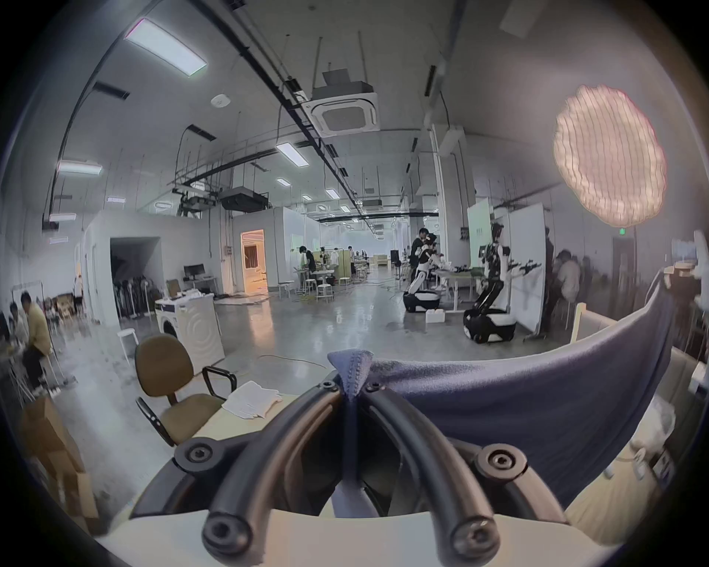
What distance separates point (x=204, y=274) from point (x=484, y=150) in feet?
about 34.5 ft
how far is point (x=210, y=166) from point (x=350, y=315) in real life
Give it in feet.
about 23.3 ft
Which has more distance from the camera: point (x=204, y=274) or point (x=296, y=324)?
point (x=204, y=274)
